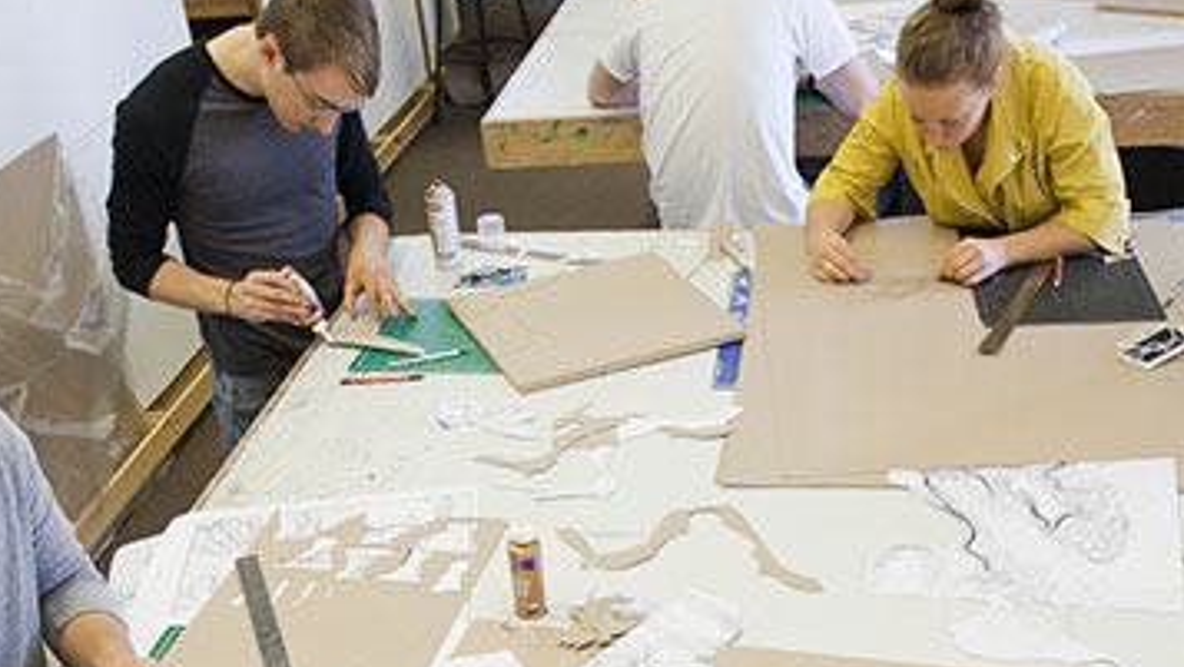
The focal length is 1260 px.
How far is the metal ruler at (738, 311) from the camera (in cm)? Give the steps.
Opposite edges: (742, 269), (723, 392)
True size ≈ 18.0 cm
Apparent size = √((742 − 723)² + (392 − 269)²) = 124 px
Distance from the camera = focal length × true size ÷ apparent size = 1260 × 18.0 ÷ 124 = 182.9 cm
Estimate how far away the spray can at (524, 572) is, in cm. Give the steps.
Opposite edges: (522, 532), (531, 622)
True size ≈ 9.7 cm
Apparent size = √((531 − 522)² + (622 − 532)²) = 90 px
Distance from the camera = focal length × true size ÷ apparent size = 1260 × 9.7 ÷ 90 = 135.8 cm
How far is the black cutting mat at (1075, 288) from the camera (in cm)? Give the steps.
Opposite edges: (972, 294), (1155, 288)
True size ≈ 28.0 cm
Apparent size = √((1155 − 972)² + (294 − 288)²) = 183 px
Distance from the camera = focal length × true size ÷ apparent size = 1260 × 28.0 ÷ 183 = 192.8 cm
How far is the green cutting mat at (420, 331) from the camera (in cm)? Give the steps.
Opposite edges: (349, 366), (495, 366)
True size ≈ 23.2 cm
Apparent size = 495 − 349 = 146 px
Distance from the camera = focal length × true size ÷ apparent size = 1260 × 23.2 ÷ 146 = 200.2 cm
